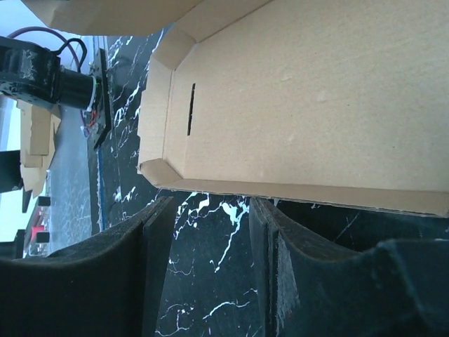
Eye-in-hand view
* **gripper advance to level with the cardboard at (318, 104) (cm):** 4.5
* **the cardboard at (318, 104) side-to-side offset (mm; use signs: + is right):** +62
